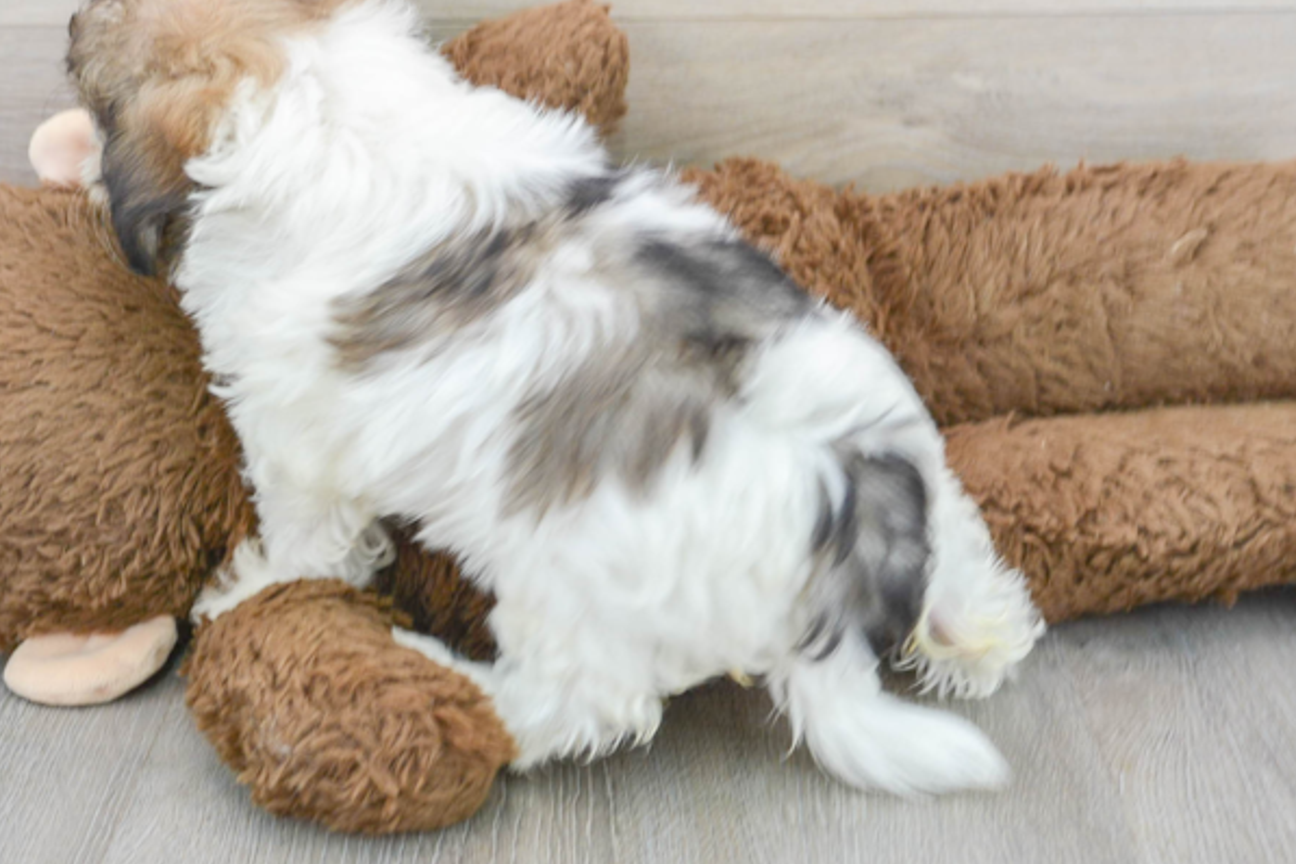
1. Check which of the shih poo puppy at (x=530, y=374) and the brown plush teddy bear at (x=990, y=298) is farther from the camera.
The brown plush teddy bear.
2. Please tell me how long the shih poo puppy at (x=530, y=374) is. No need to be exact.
~13 in.
